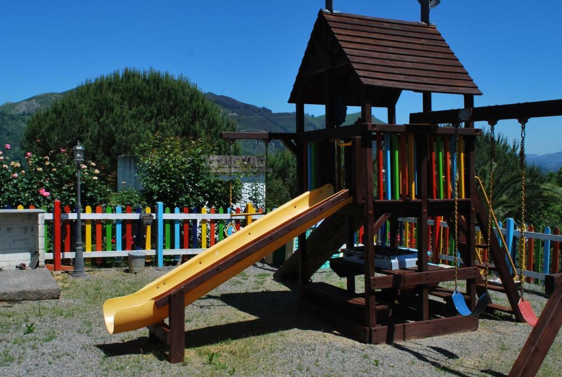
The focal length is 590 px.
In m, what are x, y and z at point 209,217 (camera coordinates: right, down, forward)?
(-1.58, 0.64, 13.07)

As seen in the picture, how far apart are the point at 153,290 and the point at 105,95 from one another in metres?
30.0

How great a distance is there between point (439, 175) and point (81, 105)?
1141 inches

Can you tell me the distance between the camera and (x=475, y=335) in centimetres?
762

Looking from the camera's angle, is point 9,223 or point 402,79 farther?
point 9,223

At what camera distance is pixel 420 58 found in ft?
25.7

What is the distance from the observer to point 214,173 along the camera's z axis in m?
14.8

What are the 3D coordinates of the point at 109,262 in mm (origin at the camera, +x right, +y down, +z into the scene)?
(-3675, 1583, 12604)

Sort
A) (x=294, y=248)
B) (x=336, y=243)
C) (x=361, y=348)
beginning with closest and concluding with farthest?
(x=361, y=348)
(x=336, y=243)
(x=294, y=248)

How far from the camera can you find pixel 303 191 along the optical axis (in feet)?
27.6

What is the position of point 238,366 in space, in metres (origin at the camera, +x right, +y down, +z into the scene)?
(-0.44, 1.81, 6.05)

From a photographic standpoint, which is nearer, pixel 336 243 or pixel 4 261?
pixel 336 243

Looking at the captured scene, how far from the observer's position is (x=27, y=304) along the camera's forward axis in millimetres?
8504

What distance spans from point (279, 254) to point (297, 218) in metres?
6.00

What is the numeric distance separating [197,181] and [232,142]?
18.2 feet

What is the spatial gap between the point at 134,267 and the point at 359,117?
21.0 feet

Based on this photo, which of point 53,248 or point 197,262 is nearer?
point 197,262

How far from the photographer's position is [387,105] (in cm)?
923

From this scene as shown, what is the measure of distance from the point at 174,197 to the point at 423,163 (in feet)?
26.4

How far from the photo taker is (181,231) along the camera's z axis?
43.2 feet

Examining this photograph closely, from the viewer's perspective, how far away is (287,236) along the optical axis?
23.2 ft

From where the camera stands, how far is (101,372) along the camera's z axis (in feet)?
18.9

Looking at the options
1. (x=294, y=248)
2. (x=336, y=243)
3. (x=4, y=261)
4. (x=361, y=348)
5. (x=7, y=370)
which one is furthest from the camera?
(x=294, y=248)
